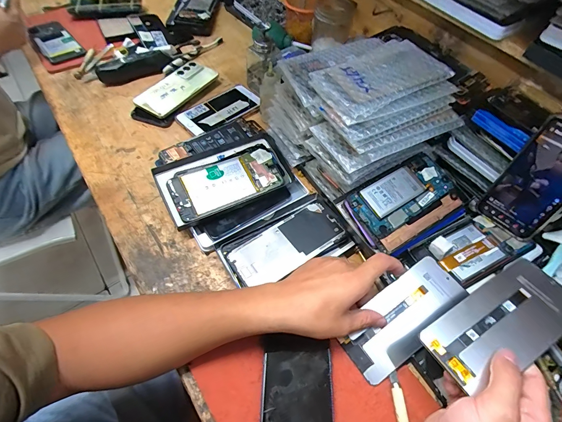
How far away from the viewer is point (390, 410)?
330mm

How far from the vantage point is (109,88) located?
0.58 m

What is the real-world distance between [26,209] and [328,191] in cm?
64.9

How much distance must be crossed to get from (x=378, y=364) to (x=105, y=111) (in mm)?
582

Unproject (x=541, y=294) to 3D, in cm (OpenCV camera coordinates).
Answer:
(26.8, 8.6, 31.5)

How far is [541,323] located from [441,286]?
9.8 cm

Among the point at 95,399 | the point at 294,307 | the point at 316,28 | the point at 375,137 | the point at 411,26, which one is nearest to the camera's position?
the point at 294,307

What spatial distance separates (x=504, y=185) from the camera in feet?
1.33

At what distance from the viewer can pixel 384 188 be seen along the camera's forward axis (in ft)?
1.34

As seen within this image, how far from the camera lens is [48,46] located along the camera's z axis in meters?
0.61

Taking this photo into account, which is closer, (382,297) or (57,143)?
(382,297)

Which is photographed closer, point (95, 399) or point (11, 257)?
point (95, 399)

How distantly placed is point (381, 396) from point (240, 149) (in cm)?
37.6

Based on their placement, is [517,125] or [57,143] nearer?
[517,125]

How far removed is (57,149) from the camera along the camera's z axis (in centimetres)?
63.9

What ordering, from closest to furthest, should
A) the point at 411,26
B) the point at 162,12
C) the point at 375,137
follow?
the point at 375,137 → the point at 411,26 → the point at 162,12

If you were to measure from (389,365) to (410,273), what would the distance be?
0.11 metres

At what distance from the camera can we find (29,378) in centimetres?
26.9

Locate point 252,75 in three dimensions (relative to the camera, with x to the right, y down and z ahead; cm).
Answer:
(-5.8, -26.9, 61.0)

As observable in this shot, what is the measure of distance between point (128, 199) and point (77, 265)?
27.66 inches

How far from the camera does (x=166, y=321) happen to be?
306 millimetres

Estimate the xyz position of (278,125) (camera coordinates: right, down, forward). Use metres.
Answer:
(-0.005, -0.141, 0.507)

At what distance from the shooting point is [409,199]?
0.41m
